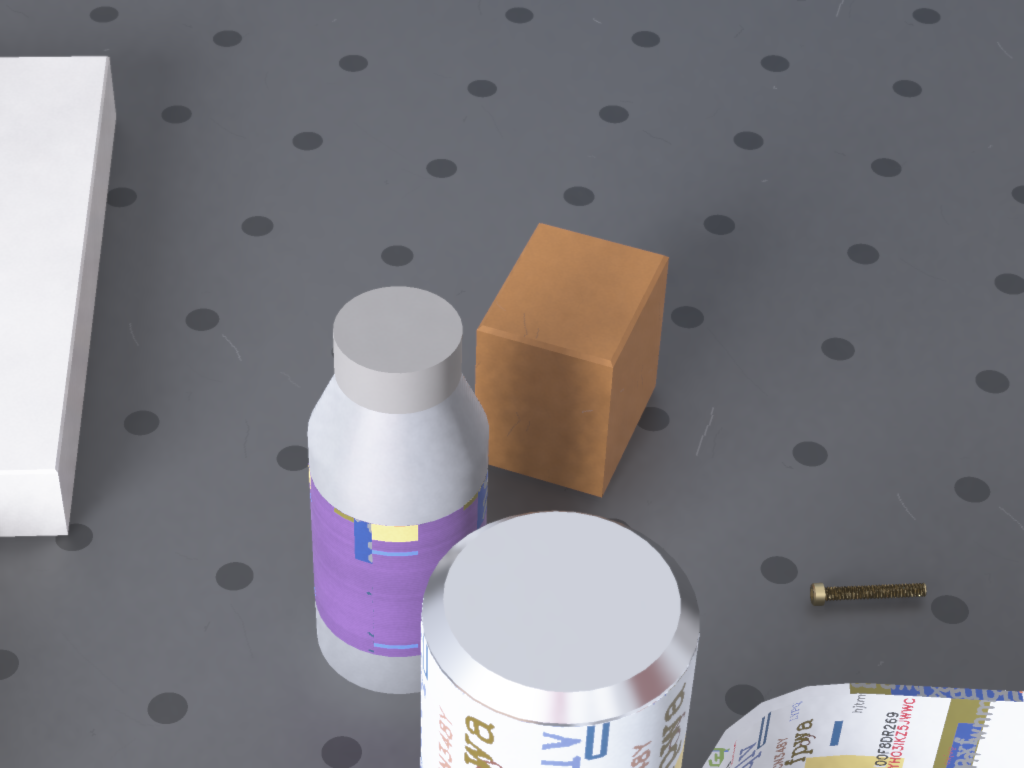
Prompt: Is the bottle located at column 391, row 479 farther from the camera than the spot at column 501, row 547? Yes or no?
Response: Yes.

Prompt: Is the block located at column 570, row 357 farther from the camera than the spot at column 474, row 159? Yes or no?
Response: No.

Prompt: Is the bolt located at column 864, row 592 farther from the camera than the spot at column 757, row 49? Yes or no?
Response: No.

Prompt: Is the spot at column 333, row 406 farther from the camera than the spot at column 37, row 248? Yes or no?
Response: No.

Prompt: Compute the depth of the spot at column 518, row 281 in camera coordinates. [cm] No need to be exact.
Response: About 61 cm.

